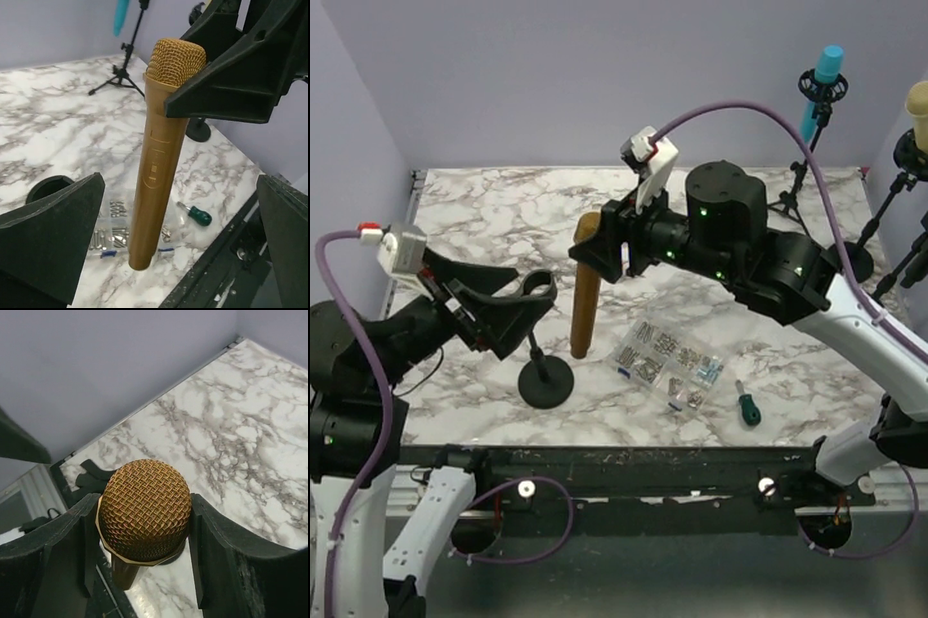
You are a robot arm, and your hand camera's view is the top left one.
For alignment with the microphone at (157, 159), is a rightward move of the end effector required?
nope
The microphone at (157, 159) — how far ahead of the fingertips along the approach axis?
5.7 centimeters
